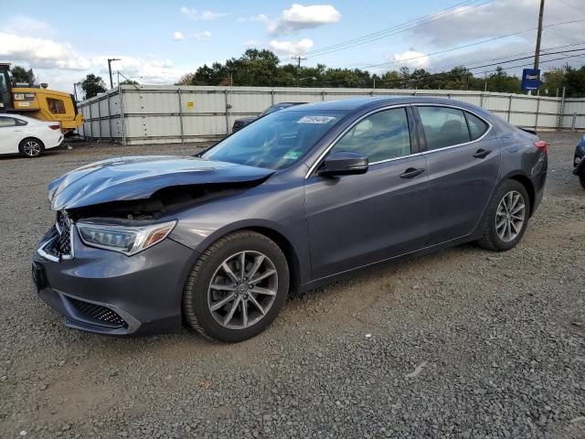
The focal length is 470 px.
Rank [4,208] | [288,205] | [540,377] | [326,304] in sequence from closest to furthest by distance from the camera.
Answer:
[540,377], [288,205], [326,304], [4,208]

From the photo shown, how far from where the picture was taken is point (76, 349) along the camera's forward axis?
10.0 ft

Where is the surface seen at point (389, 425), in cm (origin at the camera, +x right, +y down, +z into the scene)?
(48, 101, 231)

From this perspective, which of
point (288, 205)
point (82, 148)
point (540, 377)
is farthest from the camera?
point (82, 148)

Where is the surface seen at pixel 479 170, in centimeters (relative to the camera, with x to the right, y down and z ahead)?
(171, -45, 430)

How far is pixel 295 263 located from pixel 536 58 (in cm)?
3637

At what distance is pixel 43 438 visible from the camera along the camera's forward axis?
225 cm

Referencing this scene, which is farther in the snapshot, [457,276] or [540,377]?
[457,276]

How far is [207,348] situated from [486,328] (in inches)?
75.0

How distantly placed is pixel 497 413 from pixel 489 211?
2.51 metres

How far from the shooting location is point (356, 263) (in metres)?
3.55

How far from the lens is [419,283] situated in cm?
408

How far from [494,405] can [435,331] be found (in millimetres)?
824

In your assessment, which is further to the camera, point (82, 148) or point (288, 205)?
point (82, 148)

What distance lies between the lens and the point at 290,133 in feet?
12.6

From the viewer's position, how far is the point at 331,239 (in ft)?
11.0

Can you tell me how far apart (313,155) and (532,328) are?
6.31ft

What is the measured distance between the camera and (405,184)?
374 cm

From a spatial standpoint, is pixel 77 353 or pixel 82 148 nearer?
pixel 77 353

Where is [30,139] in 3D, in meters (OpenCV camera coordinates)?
(-9.15, -2.79, 16.42)

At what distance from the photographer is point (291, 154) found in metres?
3.53

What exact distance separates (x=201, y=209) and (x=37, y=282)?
1.24 metres

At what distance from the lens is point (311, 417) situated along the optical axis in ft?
7.80
